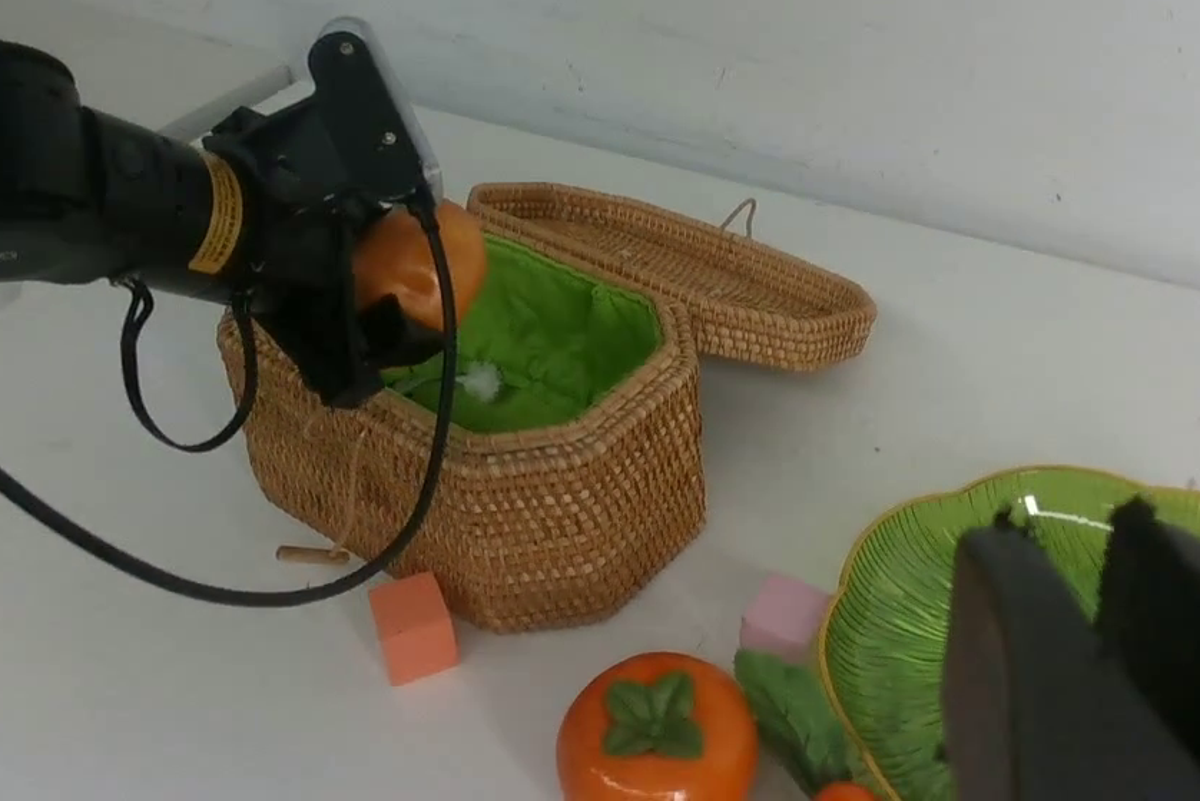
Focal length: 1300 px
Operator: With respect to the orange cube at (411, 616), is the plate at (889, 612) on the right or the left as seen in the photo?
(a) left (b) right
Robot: (b)
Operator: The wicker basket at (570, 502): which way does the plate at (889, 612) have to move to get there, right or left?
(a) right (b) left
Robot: (b)
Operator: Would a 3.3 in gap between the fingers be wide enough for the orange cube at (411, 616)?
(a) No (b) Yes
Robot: (b)
